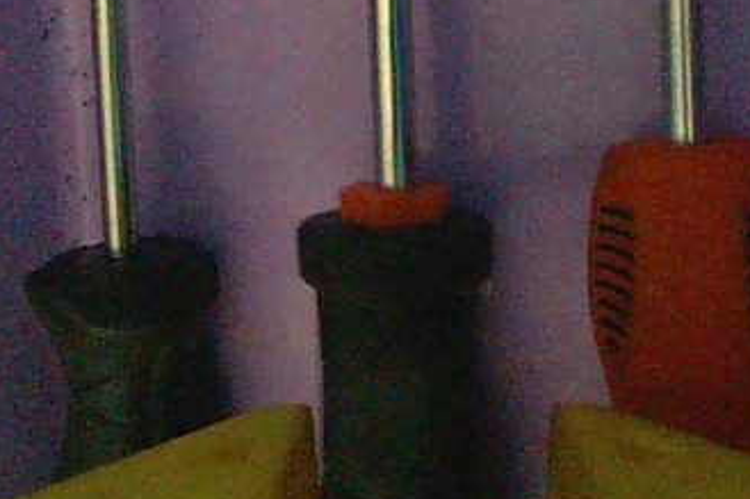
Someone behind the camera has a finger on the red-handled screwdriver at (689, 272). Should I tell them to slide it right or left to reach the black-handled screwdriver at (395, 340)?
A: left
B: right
A: left
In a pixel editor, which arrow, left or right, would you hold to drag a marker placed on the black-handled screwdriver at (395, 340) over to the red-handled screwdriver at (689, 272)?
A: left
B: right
B: right
